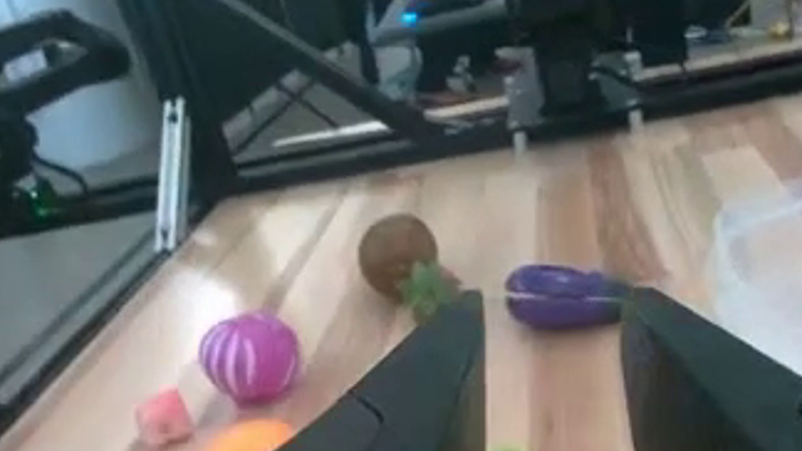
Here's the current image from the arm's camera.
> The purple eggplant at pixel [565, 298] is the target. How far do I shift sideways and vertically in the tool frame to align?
Right: 3.6 cm and down: 15.8 cm
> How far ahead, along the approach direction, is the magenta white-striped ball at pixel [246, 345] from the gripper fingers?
27.4 cm
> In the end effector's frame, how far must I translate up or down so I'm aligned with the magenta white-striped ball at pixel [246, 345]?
Down: 17.6 cm
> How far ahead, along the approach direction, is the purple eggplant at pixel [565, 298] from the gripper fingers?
29.4 cm
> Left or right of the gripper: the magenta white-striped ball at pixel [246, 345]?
Left
